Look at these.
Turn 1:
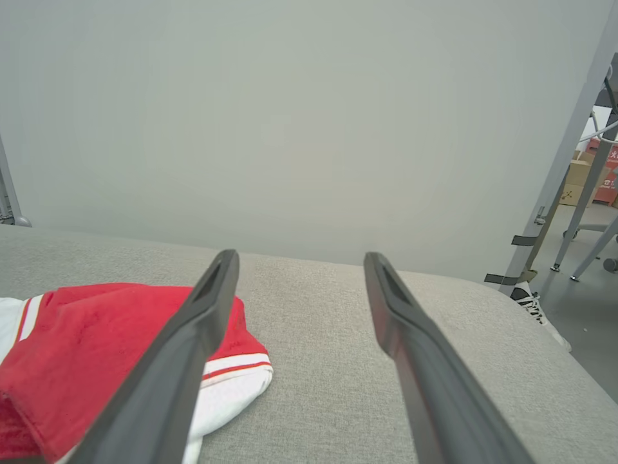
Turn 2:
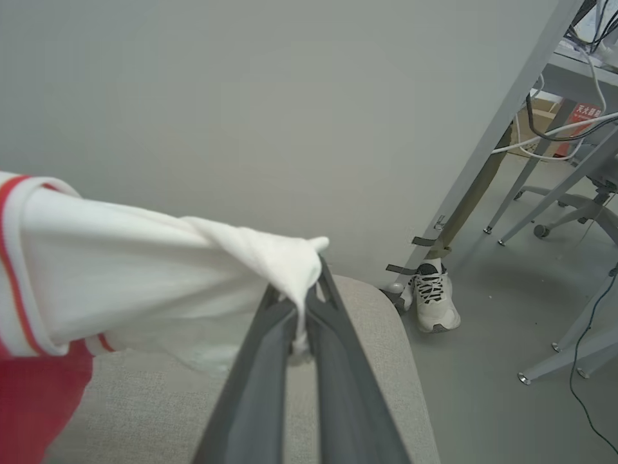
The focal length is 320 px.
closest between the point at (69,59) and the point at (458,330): The point at (69,59)
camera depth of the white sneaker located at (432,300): 89.6 centimetres
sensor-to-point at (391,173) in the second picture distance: 59.1 centimetres
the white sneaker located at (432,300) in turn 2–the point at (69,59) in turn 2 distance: 98.2 centimetres
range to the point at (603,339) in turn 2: 78.4 centimetres
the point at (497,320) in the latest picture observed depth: 109.2 centimetres
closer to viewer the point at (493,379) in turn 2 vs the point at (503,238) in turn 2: The point at (493,379) in turn 2
